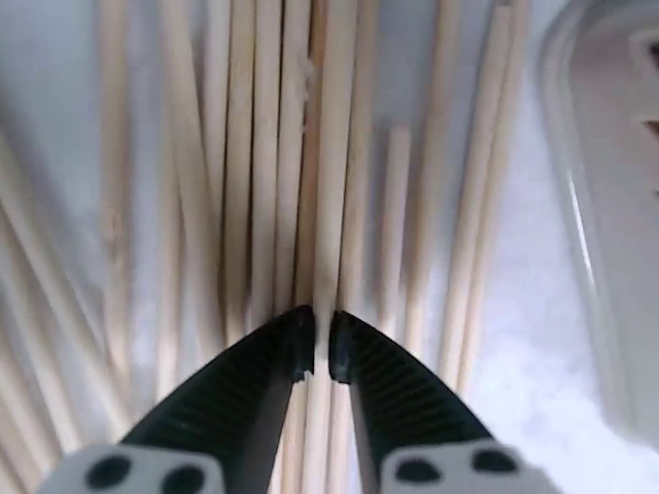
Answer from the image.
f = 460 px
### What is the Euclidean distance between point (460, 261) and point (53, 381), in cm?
About 12.2 centimetres apart.

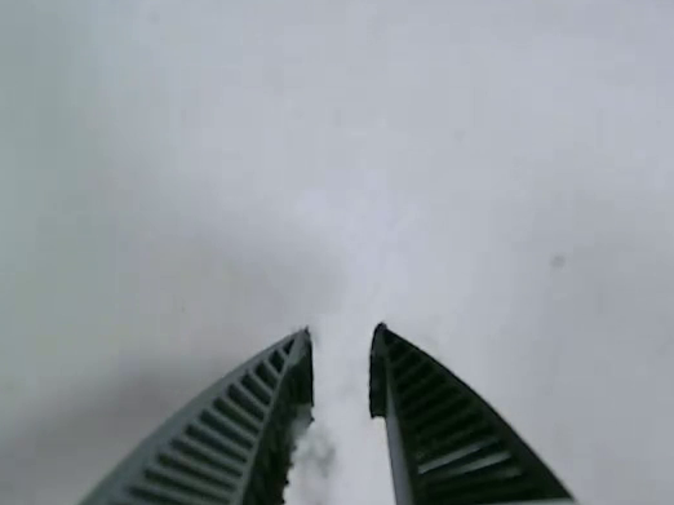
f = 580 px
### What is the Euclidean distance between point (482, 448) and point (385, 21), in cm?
About 15.5 centimetres apart.

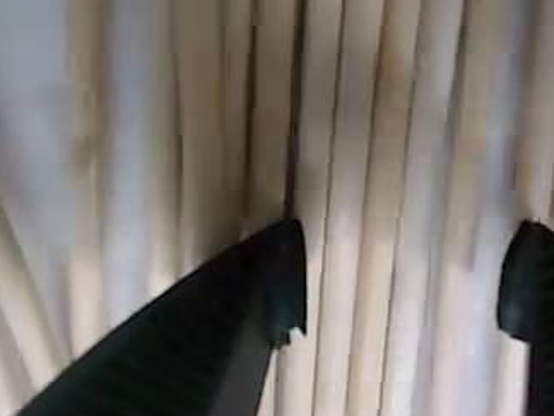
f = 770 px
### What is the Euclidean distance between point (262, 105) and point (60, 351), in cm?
About 6.1 centimetres apart.

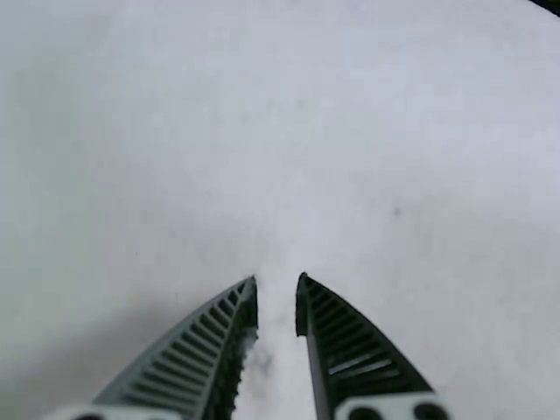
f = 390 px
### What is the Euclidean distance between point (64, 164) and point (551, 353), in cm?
About 22.0 centimetres apart.

